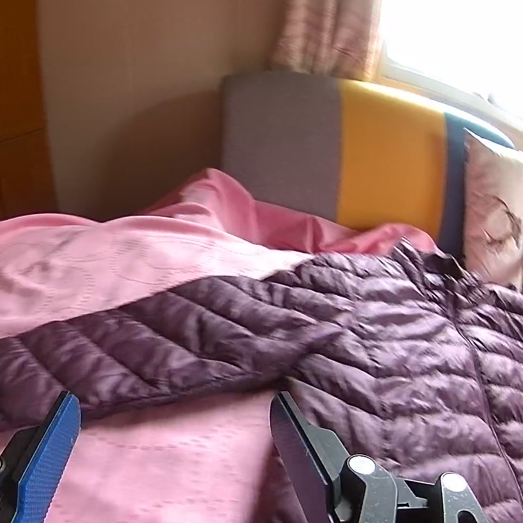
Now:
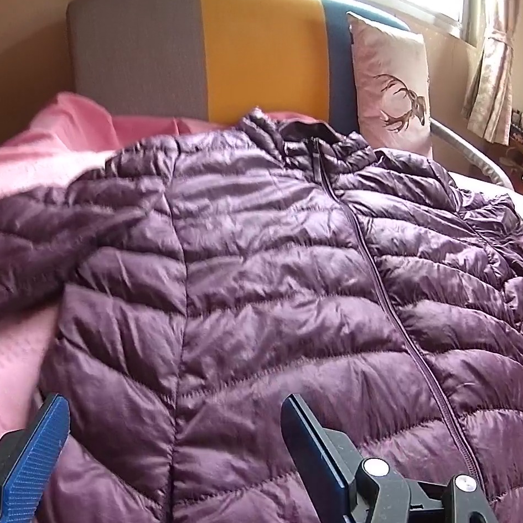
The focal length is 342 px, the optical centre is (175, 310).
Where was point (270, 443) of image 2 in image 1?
hidden
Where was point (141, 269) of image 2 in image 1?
[351, 378]
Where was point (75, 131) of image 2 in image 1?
[221, 208]
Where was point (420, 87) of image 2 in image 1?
[519, 208]
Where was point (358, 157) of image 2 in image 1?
[477, 295]
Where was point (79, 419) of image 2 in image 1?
hidden
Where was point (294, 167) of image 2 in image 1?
[433, 300]
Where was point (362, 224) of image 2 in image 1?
[478, 357]
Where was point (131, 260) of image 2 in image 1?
[341, 369]
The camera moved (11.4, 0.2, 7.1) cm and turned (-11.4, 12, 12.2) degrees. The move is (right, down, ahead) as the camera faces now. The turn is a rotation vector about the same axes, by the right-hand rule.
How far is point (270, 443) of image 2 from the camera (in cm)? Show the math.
In image 1: hidden, so can't triangulate
Depth ≈ 13.4 cm
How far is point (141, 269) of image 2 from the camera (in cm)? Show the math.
In image 1: (351, 378)
Lens distortion: too large to triangulate
Depth ≈ 20.8 cm
